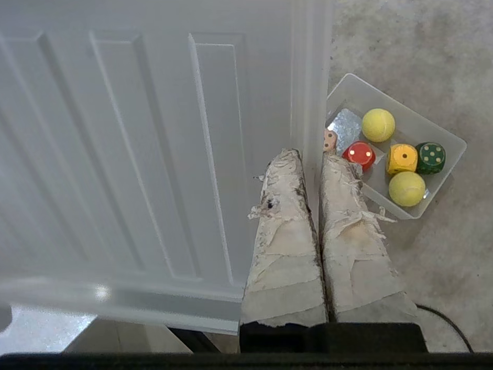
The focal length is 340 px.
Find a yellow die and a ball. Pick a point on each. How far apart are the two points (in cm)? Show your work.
Yellow die: at (402, 158), depth ≈ 62.9 cm
Ball: at (378, 124), depth ≈ 64.8 cm
Gap across the image ≈ 7.7 cm
Depth gap = 64.8 - 62.9 = 1.9 cm
Straight-line distance = √(gap across the image² + depth gap²) = √(7.7² + 1.9²) = 7.9 cm
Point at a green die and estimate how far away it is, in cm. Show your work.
Location: (429, 150)
Opposite edges: (430, 173), (431, 142)
Apparent span = √((431 - 430)² + (173 - 142)²) = 31 px
True span ≈ 5.9 cm
Distance = focal length × true span / apparent span = 340 × 5.9 / 31 = 64.7 cm
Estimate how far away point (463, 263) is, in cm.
62.3
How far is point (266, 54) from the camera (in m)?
0.12
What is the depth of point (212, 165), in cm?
15.1
